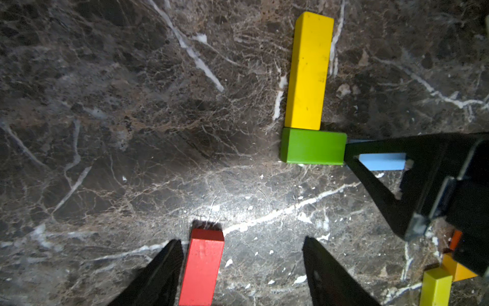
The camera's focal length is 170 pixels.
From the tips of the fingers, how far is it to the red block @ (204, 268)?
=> Approximately 0.082 m.
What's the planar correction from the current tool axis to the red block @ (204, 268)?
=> 0.032 m left and 0.069 m down.
